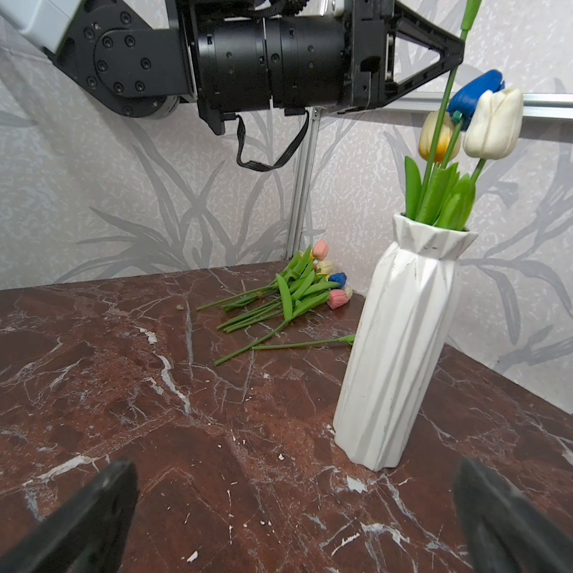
- Tell me if the white vase would slide into a 4.9 cm opening without touching the sides. Answer in JSON.
- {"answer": false}
- Can you see whether the white tulip located at column 493, row 134 or the white vase is farther from the camera? Answer in JSON.
- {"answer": "white vase"}
- How far away from the viewer does the blue tulip located at column 490, row 82 sit in cm? Answer in JSON.
- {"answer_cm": 25.1}
- Please estimate how far the white tulip located at column 493, row 134 lies from the white vase located at column 410, row 305. Give it in cm. Answer in JSON.
- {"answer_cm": 13.3}
